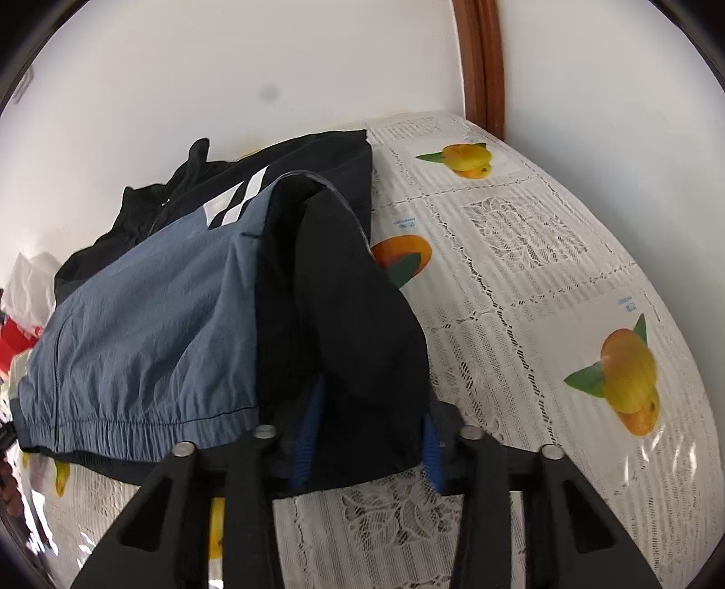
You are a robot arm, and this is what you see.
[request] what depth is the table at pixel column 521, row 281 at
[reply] About 16.5 centimeters
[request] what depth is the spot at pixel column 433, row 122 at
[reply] About 35.3 centimeters
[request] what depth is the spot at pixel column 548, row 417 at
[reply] About 11.3 centimeters
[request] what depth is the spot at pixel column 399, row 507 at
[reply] About 10.2 centimeters
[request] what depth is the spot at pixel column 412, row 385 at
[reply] About 10.6 centimeters
